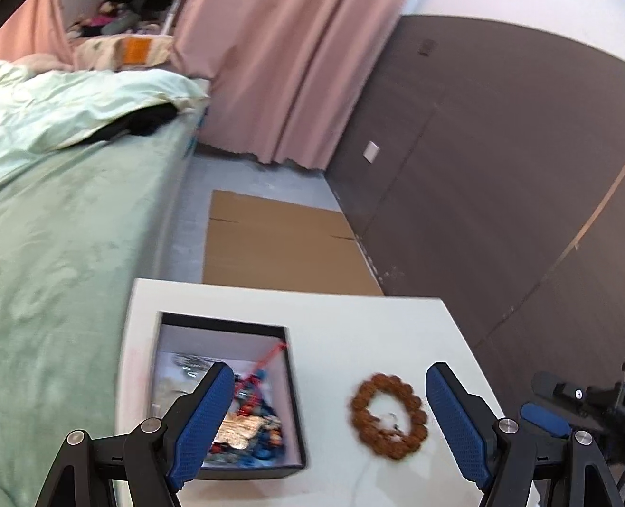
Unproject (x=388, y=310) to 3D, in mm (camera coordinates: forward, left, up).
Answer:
(373, -100, -75)

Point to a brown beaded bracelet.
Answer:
[389,416]

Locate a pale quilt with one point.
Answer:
(41, 114)

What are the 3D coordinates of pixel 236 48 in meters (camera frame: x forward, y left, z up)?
(1.136, 0.379, 1.009)

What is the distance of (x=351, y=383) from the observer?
269 mm

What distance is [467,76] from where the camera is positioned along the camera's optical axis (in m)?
0.80

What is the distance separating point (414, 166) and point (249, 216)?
69.3cm

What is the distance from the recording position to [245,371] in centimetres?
24.0

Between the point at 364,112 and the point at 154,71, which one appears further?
the point at 364,112

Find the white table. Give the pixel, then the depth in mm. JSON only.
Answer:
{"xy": [350, 327], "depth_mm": 328}

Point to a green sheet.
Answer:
[51,261]

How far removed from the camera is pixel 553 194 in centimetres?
52.7

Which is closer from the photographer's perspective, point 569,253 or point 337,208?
point 569,253

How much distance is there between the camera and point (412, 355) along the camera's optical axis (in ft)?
1.07

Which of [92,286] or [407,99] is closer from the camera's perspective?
[92,286]

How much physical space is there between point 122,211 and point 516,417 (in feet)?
3.00

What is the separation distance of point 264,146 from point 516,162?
1.23 metres

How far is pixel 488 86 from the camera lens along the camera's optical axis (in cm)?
71.9

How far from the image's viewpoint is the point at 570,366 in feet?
1.38

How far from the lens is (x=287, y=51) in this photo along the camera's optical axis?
119.5cm

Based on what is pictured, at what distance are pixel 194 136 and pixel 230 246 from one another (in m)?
0.46

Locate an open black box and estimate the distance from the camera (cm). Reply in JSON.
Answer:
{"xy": [250, 341], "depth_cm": 22.8}

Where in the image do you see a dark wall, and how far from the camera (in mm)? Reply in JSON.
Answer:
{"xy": [516, 170], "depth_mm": 633}
